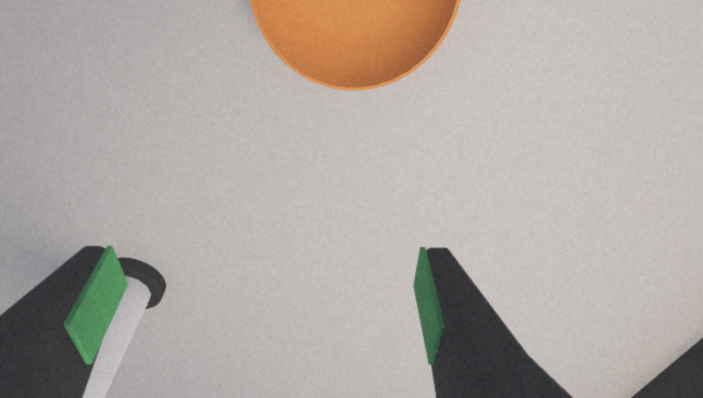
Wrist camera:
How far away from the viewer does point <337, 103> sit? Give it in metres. approximately 0.445 metres
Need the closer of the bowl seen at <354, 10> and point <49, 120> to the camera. the bowl seen at <354, 10>
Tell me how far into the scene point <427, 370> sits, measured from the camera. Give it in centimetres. approximately 73.3 centimetres
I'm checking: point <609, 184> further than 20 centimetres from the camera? yes
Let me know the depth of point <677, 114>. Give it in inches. approximately 17.4 inches
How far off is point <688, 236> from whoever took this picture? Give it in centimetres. approximately 53.6 centimetres
